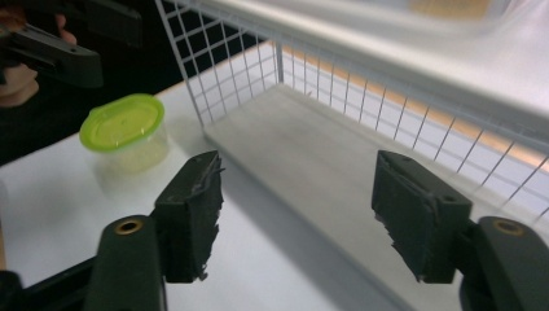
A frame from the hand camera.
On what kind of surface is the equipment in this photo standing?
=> It is standing on a smooth, white surface.
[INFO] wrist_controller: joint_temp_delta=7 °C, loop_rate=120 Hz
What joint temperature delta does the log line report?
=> The log line reports a joint temperature delta of 7 °C.
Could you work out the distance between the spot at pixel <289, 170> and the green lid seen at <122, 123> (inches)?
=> 9
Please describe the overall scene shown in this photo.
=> Dark gripper jaws extend into the foreground above a pale work surface. Beyond them stands a white shelf unit with wire mesh sides, and a clear container with a green lid rests to the left. Part of another dark device and a hand appear at the upper left edge.
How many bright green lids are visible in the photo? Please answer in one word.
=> One
